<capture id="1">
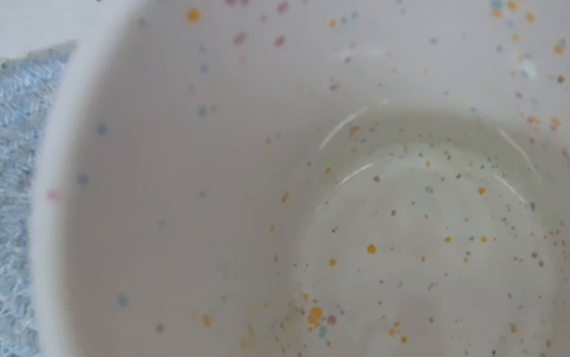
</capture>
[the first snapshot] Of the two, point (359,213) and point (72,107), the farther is point (359,213).
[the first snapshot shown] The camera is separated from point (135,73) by seven centimetres.
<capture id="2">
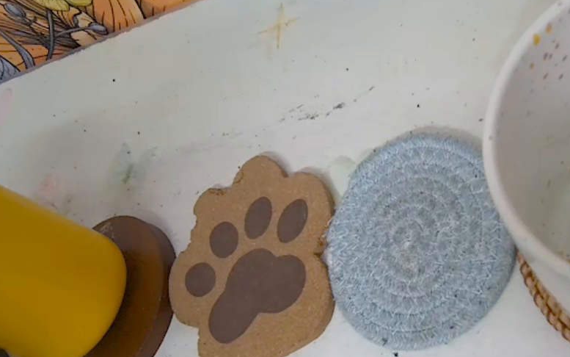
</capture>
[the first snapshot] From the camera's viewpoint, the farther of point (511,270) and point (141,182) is point (511,270).
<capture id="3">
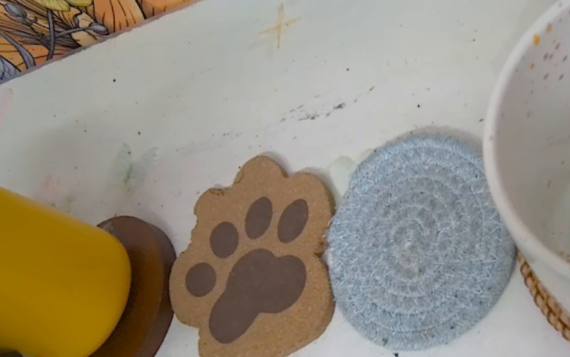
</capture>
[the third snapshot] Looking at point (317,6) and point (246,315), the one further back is point (317,6).
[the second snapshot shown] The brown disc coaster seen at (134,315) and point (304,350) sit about twelve centimetres from each other.
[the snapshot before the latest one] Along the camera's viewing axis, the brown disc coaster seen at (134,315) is thirty-four centimetres out.
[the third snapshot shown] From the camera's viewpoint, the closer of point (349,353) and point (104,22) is point (349,353).
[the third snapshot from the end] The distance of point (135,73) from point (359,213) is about eight centimetres.
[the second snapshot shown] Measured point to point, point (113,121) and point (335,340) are twenty-eight centimetres apart.
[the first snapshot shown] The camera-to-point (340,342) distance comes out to thirteen centimetres.
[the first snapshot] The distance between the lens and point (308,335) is fourteen centimetres.
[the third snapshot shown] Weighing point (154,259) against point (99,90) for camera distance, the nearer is point (154,259).
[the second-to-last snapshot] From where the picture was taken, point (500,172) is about thirteen centimetres away.
